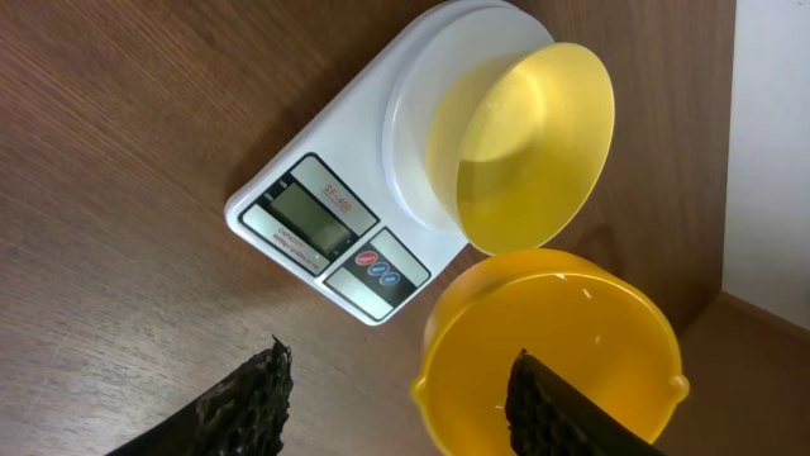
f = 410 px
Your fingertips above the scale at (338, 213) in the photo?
No.
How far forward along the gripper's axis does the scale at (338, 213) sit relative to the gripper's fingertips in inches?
6.1 in.
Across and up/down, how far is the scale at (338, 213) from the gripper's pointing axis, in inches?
Left 1.6 in; down 1.1 in.
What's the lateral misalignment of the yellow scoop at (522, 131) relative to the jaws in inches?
Right 3.0 in.
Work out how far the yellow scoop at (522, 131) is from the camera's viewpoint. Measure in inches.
10.6 in.
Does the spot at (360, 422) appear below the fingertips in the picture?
Yes.
